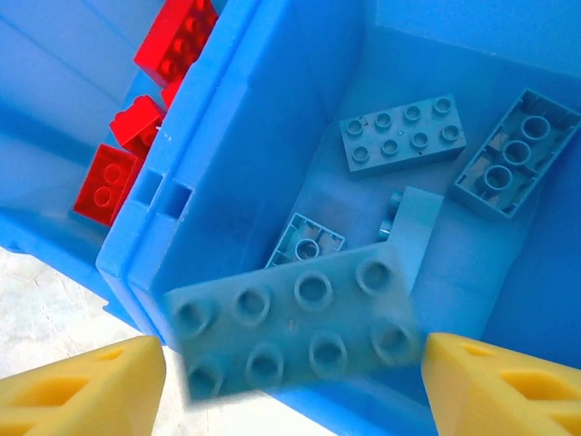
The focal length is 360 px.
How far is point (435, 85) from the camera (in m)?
0.218
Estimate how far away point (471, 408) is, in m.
0.070
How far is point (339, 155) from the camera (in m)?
0.221
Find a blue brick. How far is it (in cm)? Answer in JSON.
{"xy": [418, 133], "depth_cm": 19.3}
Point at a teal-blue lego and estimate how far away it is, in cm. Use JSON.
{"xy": [531, 135], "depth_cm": 18.7}
